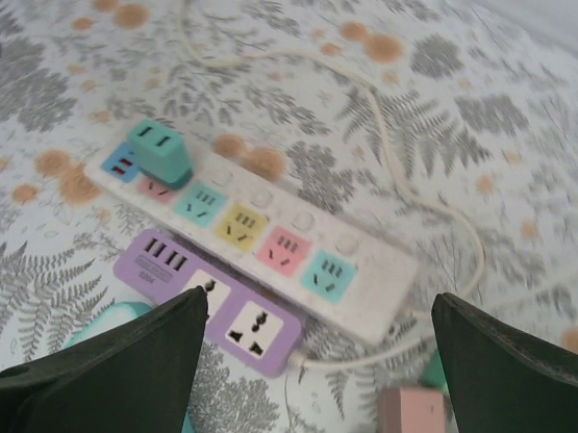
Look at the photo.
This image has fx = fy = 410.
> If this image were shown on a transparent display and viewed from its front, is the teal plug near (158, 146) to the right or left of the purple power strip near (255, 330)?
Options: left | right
left
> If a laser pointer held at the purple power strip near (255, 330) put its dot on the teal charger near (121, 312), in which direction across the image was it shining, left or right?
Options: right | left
left
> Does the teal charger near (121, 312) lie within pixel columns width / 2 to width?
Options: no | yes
no
